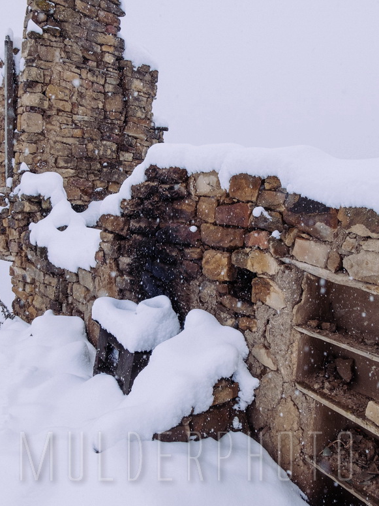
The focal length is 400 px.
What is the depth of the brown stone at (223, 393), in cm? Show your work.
Edges: (222, 378), (222, 403)
Actual size ≈ 14.0 cm
Size in pixels = 403 − 378 = 25 px
Distance = focal length × actual size ÷ size in pixels = 400 × 14.0 ÷ 25 = 224.0 cm
